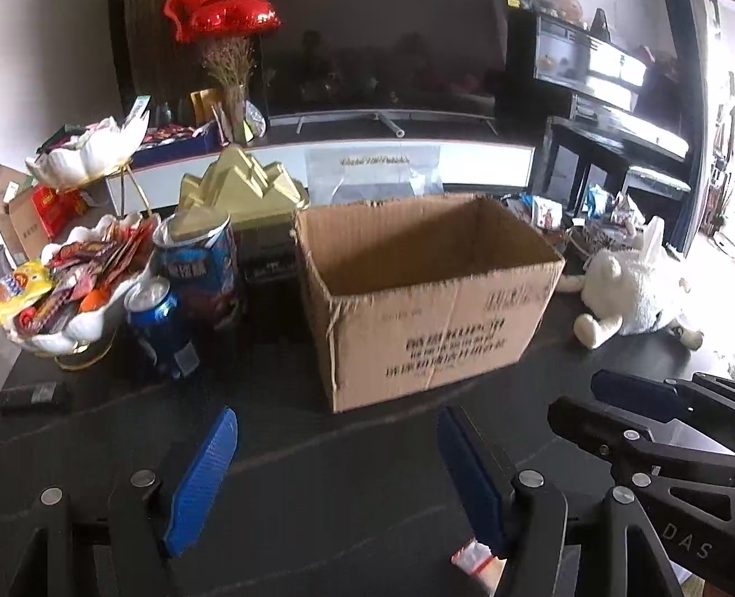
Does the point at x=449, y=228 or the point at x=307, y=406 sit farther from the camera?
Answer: the point at x=449, y=228
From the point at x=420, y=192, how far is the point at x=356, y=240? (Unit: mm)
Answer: 202 mm
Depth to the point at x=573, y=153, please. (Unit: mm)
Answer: 1661 mm
